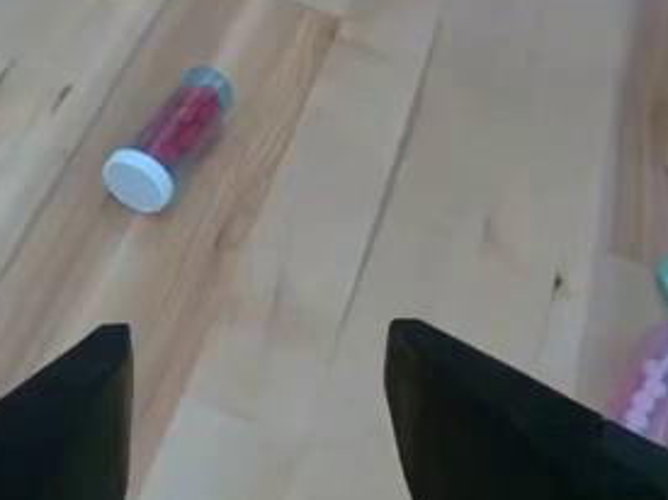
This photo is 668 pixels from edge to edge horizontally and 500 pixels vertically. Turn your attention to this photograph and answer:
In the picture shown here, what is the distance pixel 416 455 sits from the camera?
0.10 meters

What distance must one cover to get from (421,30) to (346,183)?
0.10m

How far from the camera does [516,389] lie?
0.287 ft

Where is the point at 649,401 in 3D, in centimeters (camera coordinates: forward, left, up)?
(31.4, -11.2, -5.5)

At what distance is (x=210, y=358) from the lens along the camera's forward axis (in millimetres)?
276

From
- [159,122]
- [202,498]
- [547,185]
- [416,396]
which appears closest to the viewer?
[416,396]

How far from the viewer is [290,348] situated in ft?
0.94

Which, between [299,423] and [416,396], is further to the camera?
[299,423]

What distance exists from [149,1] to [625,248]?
9.20 inches

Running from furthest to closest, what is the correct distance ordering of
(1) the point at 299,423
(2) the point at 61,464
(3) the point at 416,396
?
(1) the point at 299,423 → (3) the point at 416,396 → (2) the point at 61,464

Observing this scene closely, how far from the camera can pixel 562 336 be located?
32.6cm

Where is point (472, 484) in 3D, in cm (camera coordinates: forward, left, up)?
(8.6, -1.4, -2.4)

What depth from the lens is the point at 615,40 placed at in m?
0.42

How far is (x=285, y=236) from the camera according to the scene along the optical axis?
0.31 metres

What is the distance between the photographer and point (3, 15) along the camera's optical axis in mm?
320

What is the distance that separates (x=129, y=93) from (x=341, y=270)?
115 millimetres

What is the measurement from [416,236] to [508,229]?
0.138 ft

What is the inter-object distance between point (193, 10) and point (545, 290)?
194mm

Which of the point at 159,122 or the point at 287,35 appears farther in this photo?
the point at 287,35

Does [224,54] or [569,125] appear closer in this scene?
[224,54]

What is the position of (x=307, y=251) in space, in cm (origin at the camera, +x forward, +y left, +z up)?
(31.0, 1.1, 0.0)

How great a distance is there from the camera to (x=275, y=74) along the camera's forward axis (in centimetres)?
35.0

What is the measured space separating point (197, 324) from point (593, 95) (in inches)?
9.08
